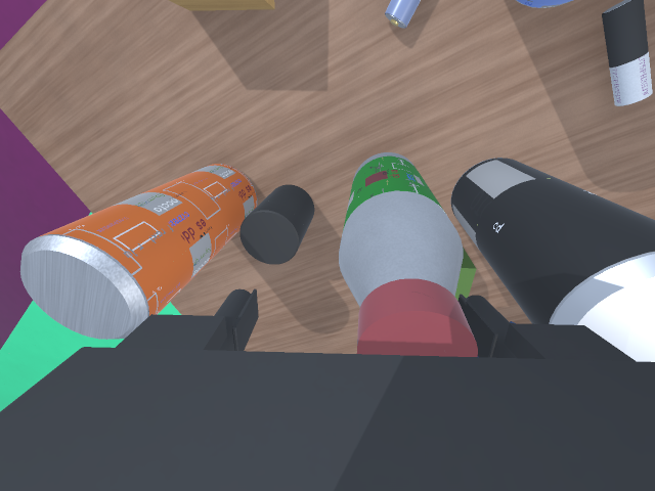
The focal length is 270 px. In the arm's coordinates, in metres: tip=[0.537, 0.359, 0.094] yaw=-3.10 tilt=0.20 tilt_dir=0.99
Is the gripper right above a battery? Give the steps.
Battery: at (627, 51)
Where the gripper would land: (357, 301)
Error right in the image ≈ 0.129 m
Error up in the image ≈ 0.089 m
Image right, in the arm's axes = (cos(yaw), sin(yaw)) = (cos(-3.10), sin(-3.10)) = (-0.999, -0.042)
Image up, in the arm's axes = (-sin(yaw), cos(yaw)) = (0.042, -0.999)
Move = error right * image right + error up * image up = 0.129 * (-0.999, -0.042) + 0.089 * (0.042, -0.999) = (-0.125, -0.094) m
Target = tip + move = (0.537, 0.359) + (-0.125, -0.094) = (0.412, 0.265) m
Length of the move = sqrt((-0.125)^2 + (-0.094)^2) = 0.156 m
Lined up (within 0.02 m)? 0.156 >= 0.02, so no
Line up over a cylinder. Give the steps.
Cylinder: at (277, 225)
Where the gripper would land: (357, 301)
Error right in the image ≈ -0.051 m
Error up in the image ≈ -0.006 m (measured in the arm's xy plane; from this camera angle, the point appears above the landing spot)
Image right, in the arm's axes = (cos(yaw), sin(yaw)) = (cos(-3.10), sin(-3.10)) = (-0.999, -0.042)
Image up, in the arm's axes = (-sin(yaw), cos(yaw)) = (0.042, -0.999)
Move = error right * image right + error up * image up = -0.051 * (-0.999, -0.042) + (-0.006) * (0.042, -0.999) = (0.051, 0.008) m
Target = tip + move = (0.537, 0.359) + (0.051, 0.008) = (0.588, 0.367) m
Length of the move = sqrt(0.051^2 + 0.008^2) = 0.052 m
Lined up already (within 0.02 m)? 0.052 >= 0.02, so no
